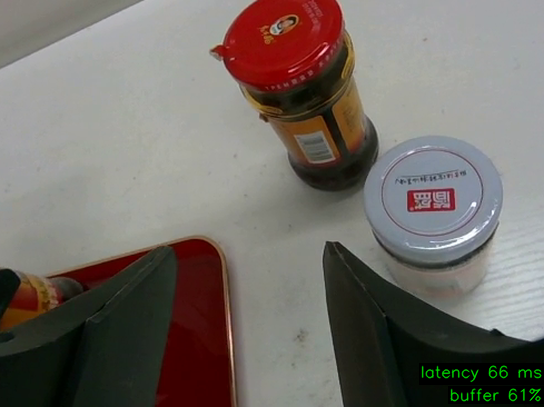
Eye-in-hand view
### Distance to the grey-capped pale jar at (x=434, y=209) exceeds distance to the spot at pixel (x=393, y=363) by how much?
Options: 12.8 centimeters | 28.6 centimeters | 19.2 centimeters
12.8 centimeters

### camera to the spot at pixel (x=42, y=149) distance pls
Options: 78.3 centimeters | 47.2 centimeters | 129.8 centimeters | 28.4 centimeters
47.2 centimeters

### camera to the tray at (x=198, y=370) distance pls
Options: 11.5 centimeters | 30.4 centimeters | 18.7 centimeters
30.4 centimeters

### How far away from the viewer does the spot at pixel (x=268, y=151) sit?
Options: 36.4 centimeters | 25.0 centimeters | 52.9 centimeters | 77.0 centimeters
36.4 centimeters

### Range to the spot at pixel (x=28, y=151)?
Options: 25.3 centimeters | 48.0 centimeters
48.0 centimeters

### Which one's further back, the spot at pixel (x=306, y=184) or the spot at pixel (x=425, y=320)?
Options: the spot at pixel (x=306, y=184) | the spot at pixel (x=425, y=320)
the spot at pixel (x=306, y=184)

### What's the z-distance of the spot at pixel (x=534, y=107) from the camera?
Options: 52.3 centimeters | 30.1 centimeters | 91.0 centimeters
30.1 centimeters

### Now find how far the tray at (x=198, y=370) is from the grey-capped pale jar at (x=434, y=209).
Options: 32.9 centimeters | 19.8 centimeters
19.8 centimeters

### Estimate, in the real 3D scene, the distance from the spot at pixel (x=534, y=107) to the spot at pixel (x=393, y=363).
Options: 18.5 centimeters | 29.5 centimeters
29.5 centimeters

